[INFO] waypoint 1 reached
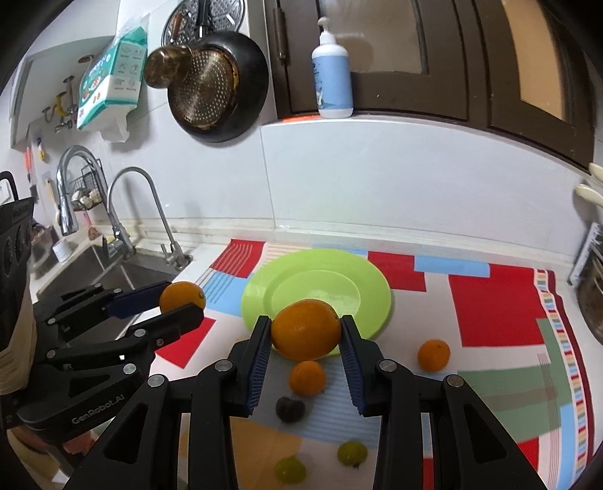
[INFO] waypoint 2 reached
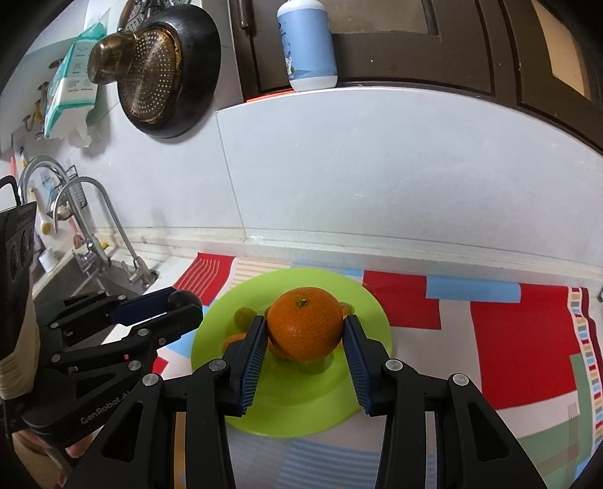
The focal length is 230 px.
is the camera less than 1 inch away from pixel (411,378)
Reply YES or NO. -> NO
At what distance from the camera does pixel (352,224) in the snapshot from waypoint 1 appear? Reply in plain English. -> Roughly 16.2 inches from the viewpoint.
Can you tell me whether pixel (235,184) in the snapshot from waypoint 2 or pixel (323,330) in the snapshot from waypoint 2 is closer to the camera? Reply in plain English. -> Looks like pixel (323,330) in the snapshot from waypoint 2.
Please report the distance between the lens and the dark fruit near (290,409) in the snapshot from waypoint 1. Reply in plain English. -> Roughly 7.6 inches from the viewpoint.
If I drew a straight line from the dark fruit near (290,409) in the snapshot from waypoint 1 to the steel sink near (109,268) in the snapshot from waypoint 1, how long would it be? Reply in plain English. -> Best guess: 27.0 inches.
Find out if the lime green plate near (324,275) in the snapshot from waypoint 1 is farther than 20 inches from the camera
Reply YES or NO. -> NO
